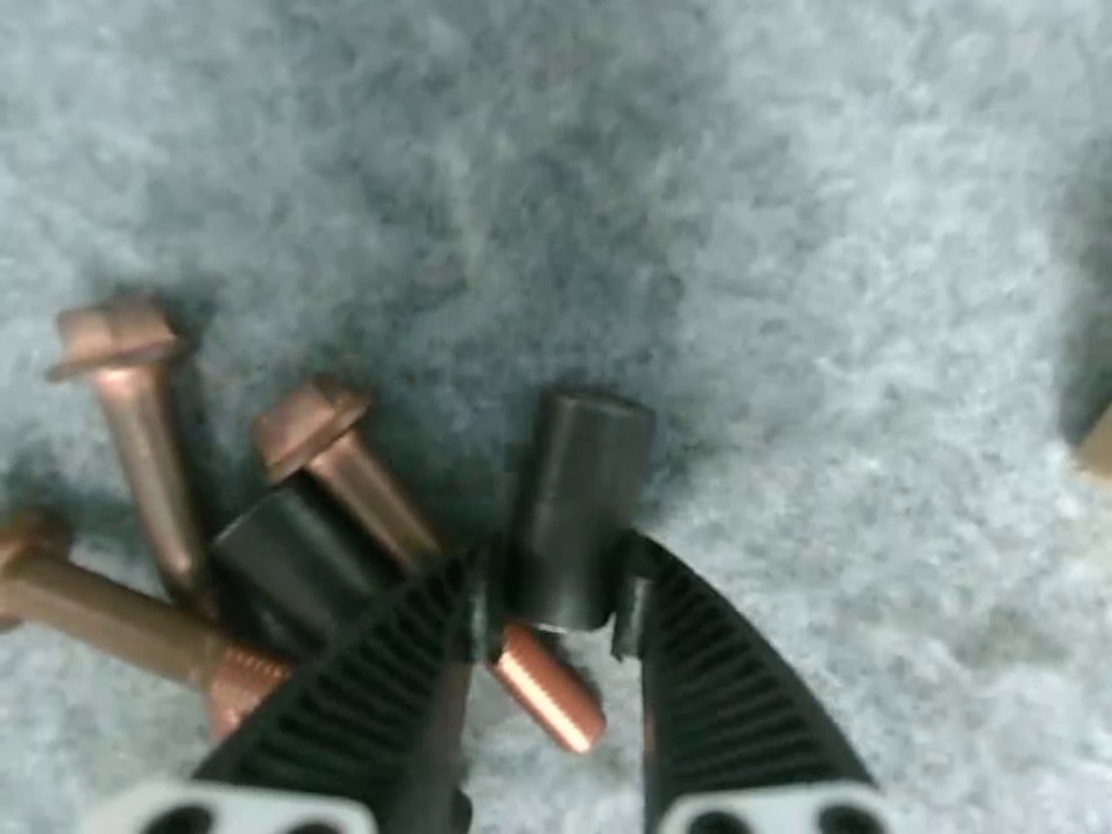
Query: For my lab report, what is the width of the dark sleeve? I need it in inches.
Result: 0.7 inches
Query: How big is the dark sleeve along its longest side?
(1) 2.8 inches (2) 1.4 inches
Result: 2
